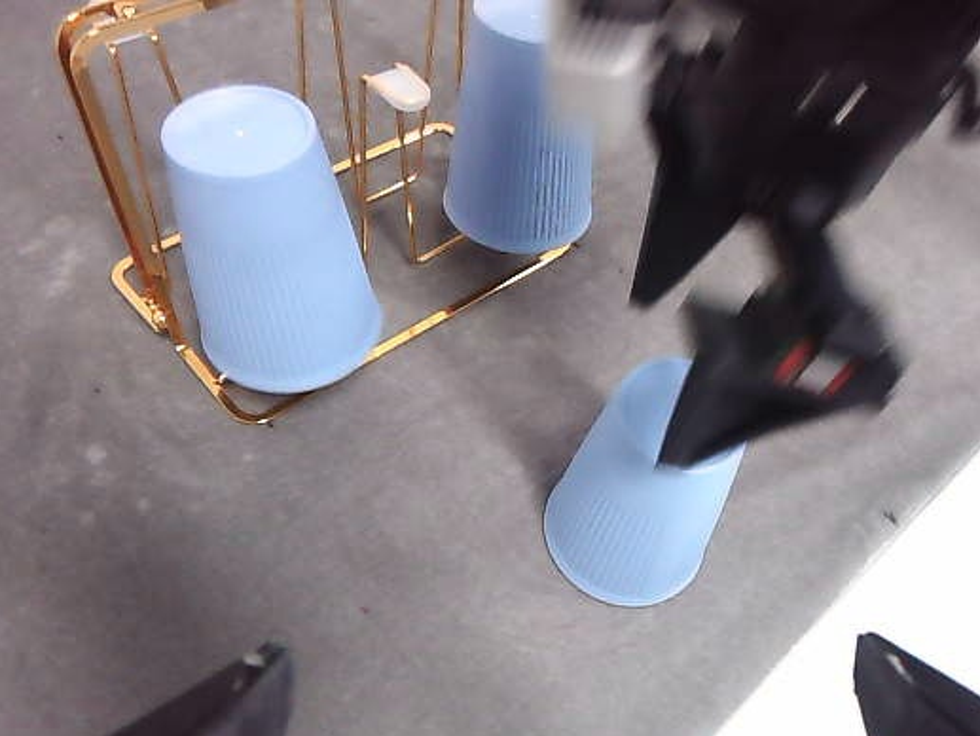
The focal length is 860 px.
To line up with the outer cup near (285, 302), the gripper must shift left.
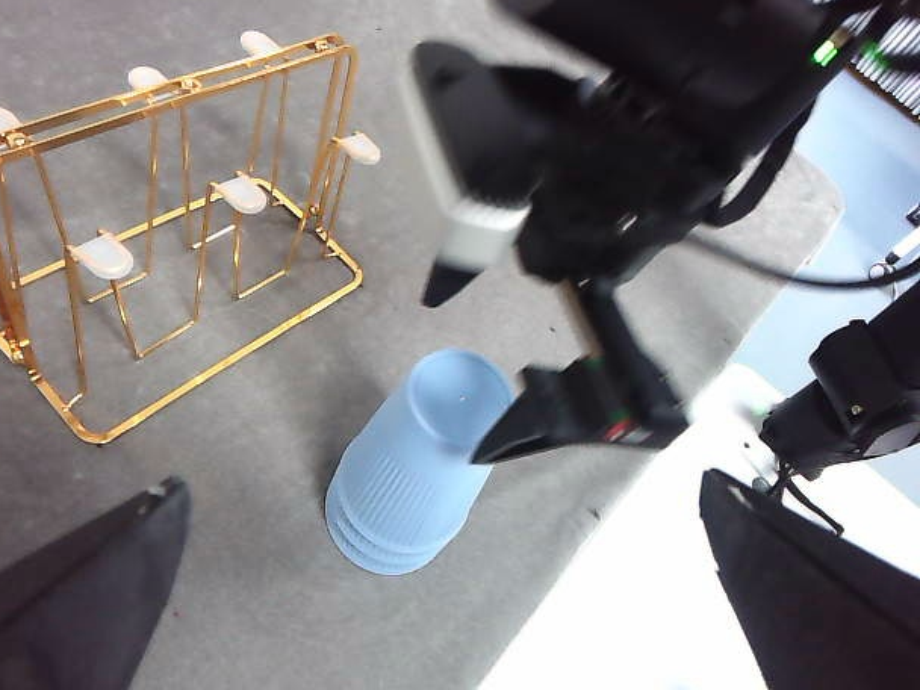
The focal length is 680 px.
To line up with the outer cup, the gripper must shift left.
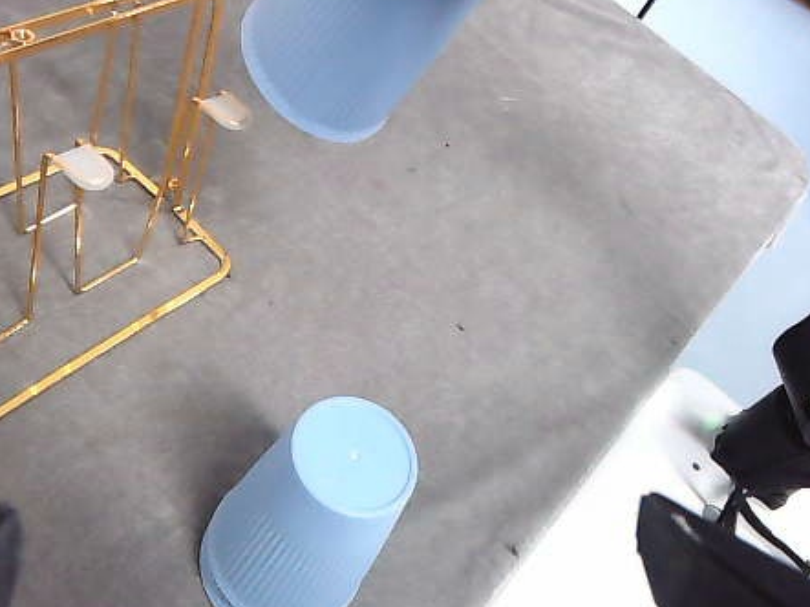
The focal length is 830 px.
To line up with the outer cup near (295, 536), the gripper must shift left.
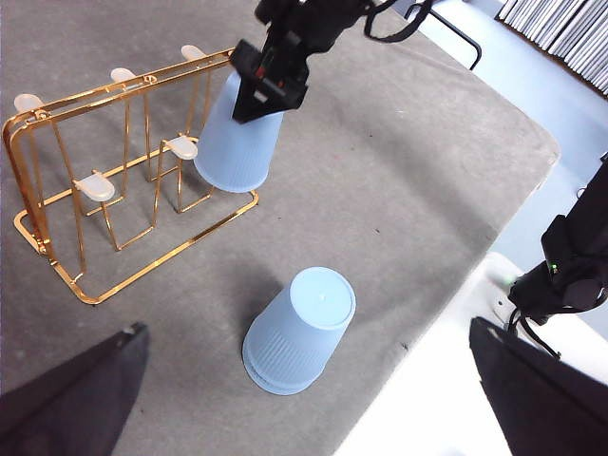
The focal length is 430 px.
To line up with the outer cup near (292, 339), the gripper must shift left.
